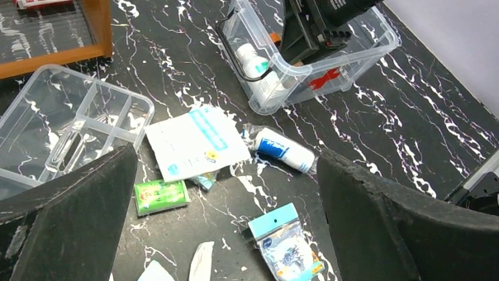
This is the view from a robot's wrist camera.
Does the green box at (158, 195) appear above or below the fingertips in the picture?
Below
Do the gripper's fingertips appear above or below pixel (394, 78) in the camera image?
Below
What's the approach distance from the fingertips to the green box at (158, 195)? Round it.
9 cm
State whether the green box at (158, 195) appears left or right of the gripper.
Left
